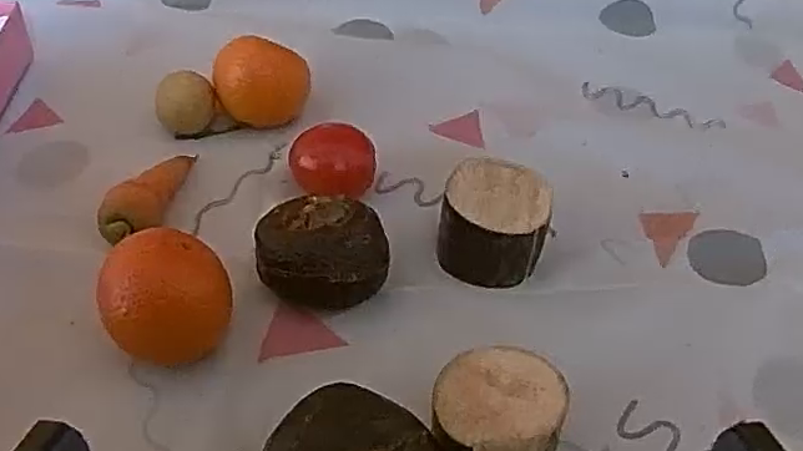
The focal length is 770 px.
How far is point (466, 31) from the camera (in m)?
0.369
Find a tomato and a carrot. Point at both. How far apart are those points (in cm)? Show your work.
Tomato: at (334, 160), depth ≈ 26.3 cm
Carrot: at (134, 204), depth ≈ 24.1 cm
Offset in the image plane ≈ 6.6 cm
Depth offset = 26.3 - 24.1 = 2.2 cm
Straight-line distance = sqrt(offset in the image plane^2 + depth offset^2) = sqrt(6.6^2 + 2.2^2) = 7.0 cm
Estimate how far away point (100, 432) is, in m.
0.188
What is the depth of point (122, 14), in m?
0.366
